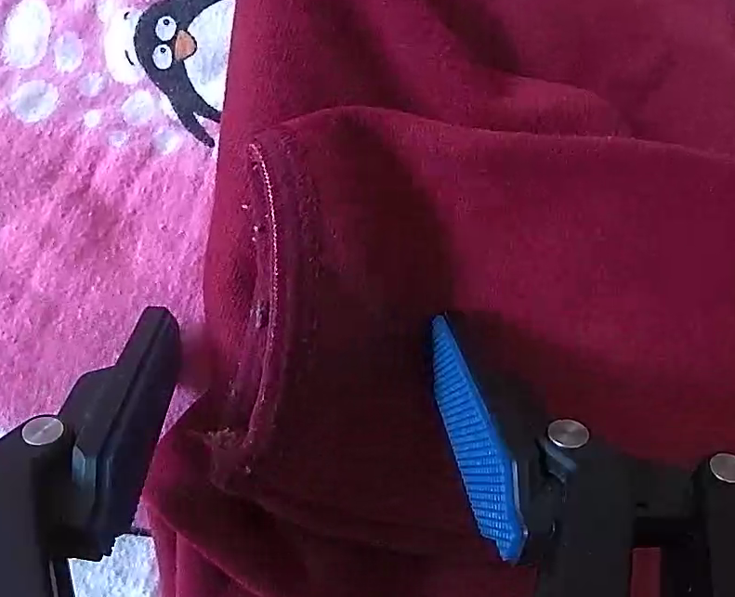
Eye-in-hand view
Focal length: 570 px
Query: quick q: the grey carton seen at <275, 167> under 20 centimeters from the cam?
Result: I can't find the grey carton in this picture.
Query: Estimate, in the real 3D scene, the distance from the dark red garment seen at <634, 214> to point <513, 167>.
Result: Approximately 3.0 centimeters.
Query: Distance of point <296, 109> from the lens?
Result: Approximately 10.7 centimeters.
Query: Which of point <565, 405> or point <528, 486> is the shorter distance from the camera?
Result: Point <528, 486>.
